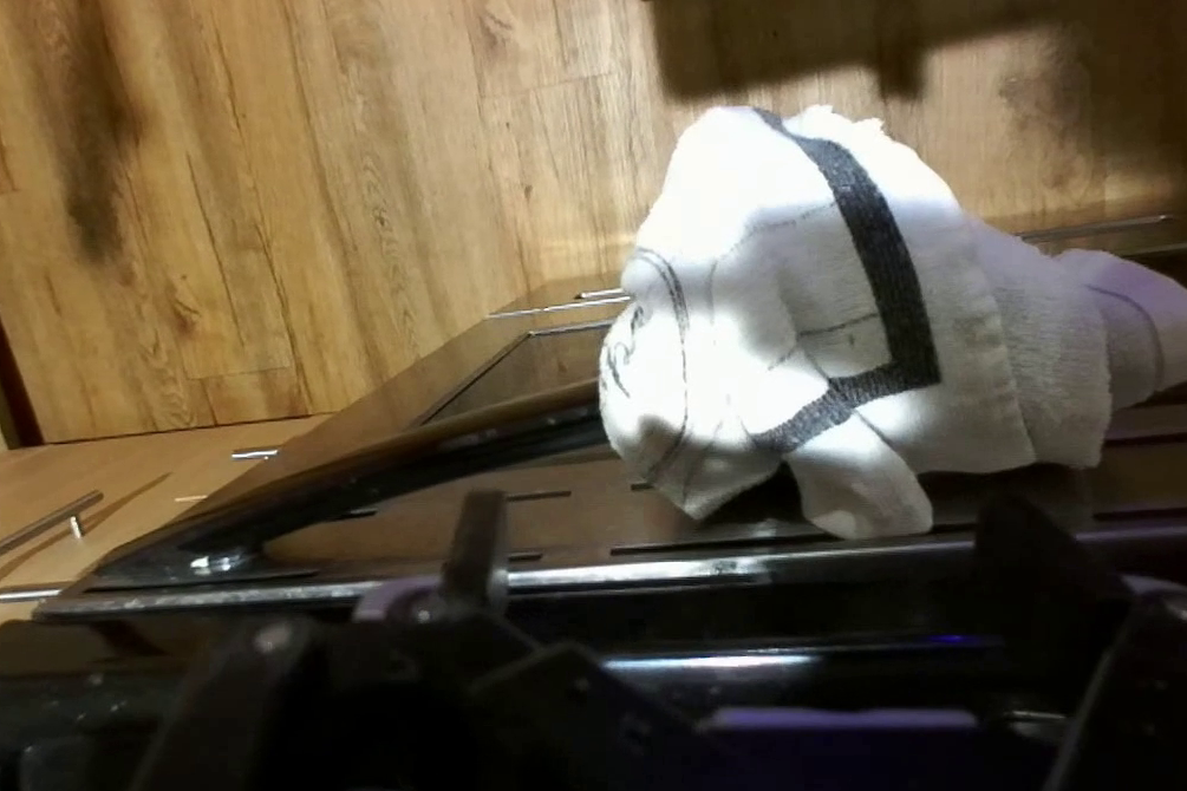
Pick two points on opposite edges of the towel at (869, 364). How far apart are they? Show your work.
Actual size: about 14.9 cm
Endpoints: (636, 239), (1050, 462)
Apparent size = sqrt((1050 - 636)^2 + (462 - 239)^2) = 470 px
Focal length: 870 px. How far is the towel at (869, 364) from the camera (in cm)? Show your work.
Distance = focal length * actual size / apparent size = 870 * 14.9 / 470 = 27.6 cm
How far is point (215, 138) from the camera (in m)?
1.165
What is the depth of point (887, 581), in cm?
25.5
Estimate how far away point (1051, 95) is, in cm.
101.8
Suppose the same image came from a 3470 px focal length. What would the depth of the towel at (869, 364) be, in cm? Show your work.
Distance = focal length * actual size / apparent size = 3470 * 14.9 / 470 = 110.0 cm
